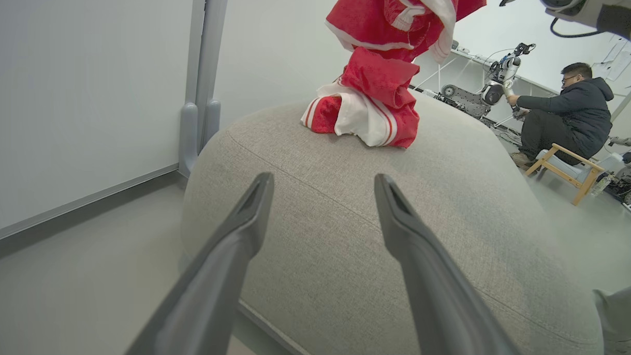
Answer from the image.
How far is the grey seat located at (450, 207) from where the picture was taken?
0.305 m.

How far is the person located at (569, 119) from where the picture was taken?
1.744 m.

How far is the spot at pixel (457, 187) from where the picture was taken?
0.345 m.

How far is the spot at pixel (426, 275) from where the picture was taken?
0.065 m.

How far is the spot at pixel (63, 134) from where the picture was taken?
0.384 m.

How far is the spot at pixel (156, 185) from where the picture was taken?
0.654 m.

